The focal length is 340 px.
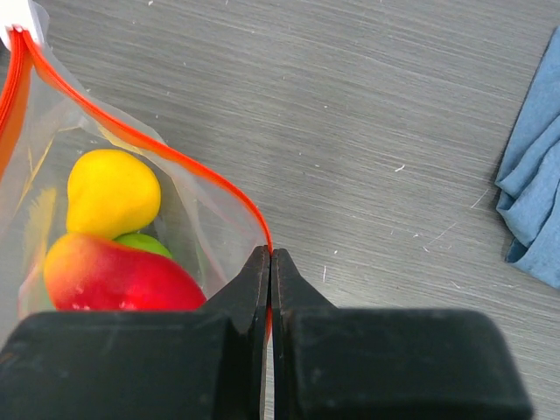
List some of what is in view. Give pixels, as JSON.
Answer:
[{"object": "yellow fruit", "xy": [112, 192]}]

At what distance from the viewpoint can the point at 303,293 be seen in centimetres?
9.3

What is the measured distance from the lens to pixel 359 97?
366 mm

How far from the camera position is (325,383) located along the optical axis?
3.1 centimetres

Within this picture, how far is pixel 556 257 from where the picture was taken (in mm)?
336

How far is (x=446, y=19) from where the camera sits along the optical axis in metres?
0.38

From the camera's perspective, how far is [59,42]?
35.2 centimetres

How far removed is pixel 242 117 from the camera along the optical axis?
0.36m

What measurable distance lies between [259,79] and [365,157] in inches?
5.47

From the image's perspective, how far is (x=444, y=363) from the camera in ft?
0.10

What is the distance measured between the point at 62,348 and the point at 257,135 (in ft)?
1.11

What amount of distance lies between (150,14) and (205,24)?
59mm

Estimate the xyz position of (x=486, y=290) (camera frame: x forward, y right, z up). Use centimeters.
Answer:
(36.0, 22.4, -8.1)

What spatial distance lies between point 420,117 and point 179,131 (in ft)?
0.84

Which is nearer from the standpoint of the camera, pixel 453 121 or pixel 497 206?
pixel 497 206

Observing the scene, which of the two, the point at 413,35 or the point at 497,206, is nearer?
the point at 497,206

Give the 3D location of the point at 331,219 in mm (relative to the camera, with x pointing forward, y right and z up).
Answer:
(356, 58, -5)
